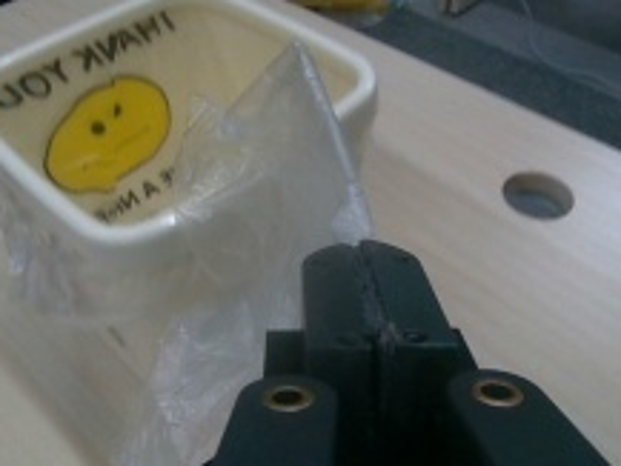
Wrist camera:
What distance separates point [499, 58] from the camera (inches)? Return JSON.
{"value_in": 66.9}
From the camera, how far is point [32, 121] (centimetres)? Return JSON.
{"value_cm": 33.2}
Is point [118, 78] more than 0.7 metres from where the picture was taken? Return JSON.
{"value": false}
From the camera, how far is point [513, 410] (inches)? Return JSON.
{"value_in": 2.6}
